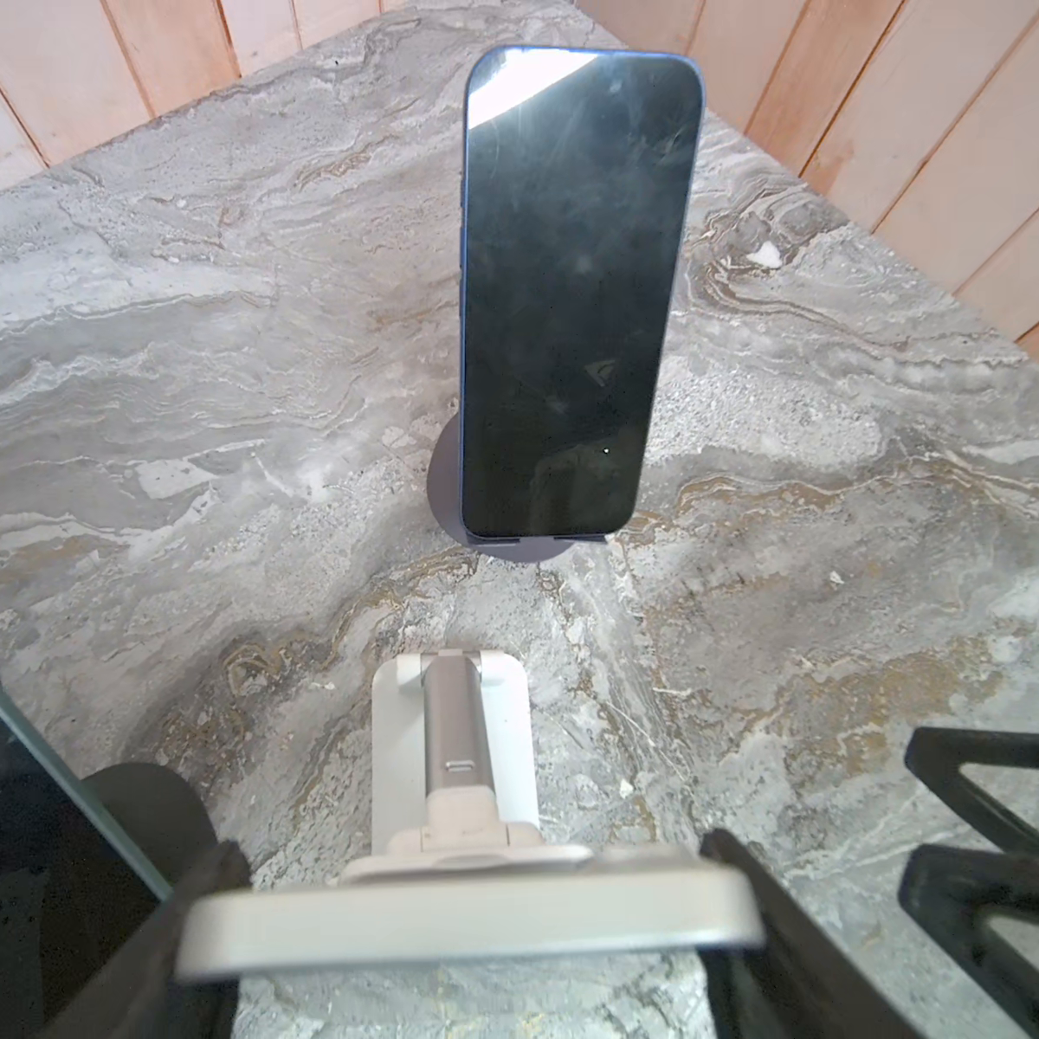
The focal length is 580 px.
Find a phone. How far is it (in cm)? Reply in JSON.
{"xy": [582, 124], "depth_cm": 17.0}
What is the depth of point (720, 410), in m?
0.313
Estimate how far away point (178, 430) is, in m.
0.291
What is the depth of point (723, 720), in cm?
25.5
